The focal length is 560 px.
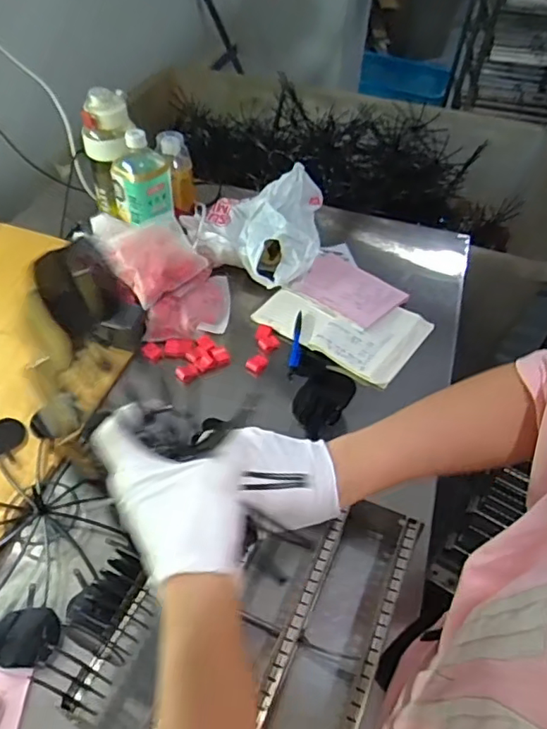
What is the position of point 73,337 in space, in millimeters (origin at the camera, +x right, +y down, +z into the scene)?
(-292, -40, 814)

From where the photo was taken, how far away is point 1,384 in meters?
0.782

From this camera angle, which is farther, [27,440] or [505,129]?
[505,129]

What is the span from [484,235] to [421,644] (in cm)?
133.6

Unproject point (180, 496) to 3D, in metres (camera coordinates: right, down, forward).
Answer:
(-0.055, 0.079, 0.332)

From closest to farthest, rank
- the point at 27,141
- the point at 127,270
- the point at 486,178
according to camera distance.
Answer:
the point at 127,270
the point at 27,141
the point at 486,178

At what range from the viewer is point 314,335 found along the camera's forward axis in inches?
34.25

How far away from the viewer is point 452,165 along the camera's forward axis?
1691 millimetres

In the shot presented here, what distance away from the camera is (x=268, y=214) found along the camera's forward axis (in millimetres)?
929

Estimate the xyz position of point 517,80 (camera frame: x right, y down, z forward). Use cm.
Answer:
(85.2, -99.3, 195.2)

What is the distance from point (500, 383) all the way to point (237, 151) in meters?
1.331

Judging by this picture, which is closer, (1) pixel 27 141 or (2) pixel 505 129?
(1) pixel 27 141

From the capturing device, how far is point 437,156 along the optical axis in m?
1.713

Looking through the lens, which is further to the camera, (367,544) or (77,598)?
(367,544)

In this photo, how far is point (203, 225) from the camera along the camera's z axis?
0.953 meters

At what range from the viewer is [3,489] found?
66.9cm

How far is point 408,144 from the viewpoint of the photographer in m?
1.716

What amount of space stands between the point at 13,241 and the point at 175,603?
835 millimetres

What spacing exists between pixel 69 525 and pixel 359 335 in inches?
19.48

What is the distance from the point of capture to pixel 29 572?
624 mm

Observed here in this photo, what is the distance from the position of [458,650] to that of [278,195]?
78.6 cm

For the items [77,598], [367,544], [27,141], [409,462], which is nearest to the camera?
[409,462]
